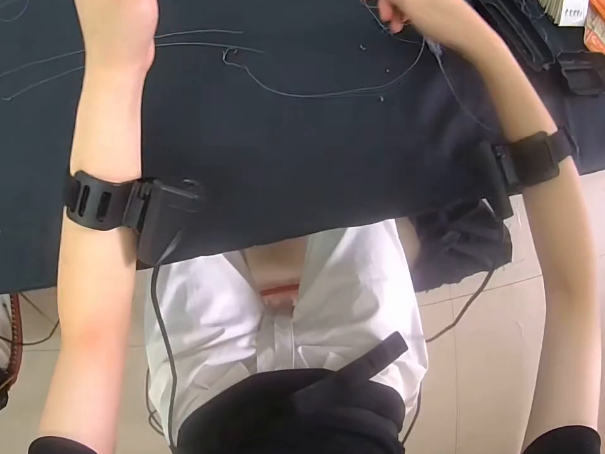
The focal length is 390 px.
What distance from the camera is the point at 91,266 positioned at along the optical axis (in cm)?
24.0

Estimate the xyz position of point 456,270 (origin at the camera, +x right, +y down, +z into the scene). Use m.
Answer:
(0.431, 0.116, 1.014)

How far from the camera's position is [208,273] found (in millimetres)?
514

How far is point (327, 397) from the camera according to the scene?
1.309ft

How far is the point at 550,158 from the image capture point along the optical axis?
25.2cm

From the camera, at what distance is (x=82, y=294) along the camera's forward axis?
24.0cm

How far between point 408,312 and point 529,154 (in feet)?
1.048

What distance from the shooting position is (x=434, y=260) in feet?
3.315

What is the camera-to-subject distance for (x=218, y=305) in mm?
500

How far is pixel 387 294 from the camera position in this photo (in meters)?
0.506

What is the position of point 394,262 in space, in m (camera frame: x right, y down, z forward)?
(0.129, 0.048, 0.531)

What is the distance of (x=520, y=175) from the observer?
0.288 metres

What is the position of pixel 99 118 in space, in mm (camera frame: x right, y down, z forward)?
(-118, -67, 204)

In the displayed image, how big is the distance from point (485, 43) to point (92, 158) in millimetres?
299
